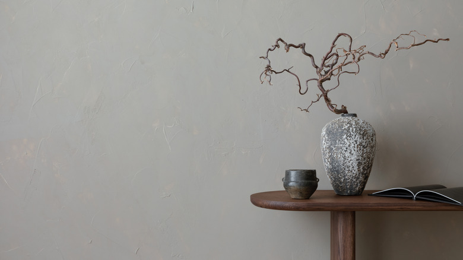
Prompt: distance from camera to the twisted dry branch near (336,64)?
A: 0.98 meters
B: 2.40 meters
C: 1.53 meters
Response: B

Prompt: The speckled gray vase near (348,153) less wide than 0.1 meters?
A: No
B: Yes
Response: A

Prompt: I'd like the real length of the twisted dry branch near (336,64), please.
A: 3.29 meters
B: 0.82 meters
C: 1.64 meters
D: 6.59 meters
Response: B

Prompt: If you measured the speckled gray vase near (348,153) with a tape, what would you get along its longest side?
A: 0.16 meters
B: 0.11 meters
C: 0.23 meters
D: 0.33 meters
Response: D

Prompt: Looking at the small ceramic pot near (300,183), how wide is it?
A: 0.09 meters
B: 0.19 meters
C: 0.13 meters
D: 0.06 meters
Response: C

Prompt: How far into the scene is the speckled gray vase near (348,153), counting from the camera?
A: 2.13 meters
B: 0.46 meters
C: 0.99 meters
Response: A

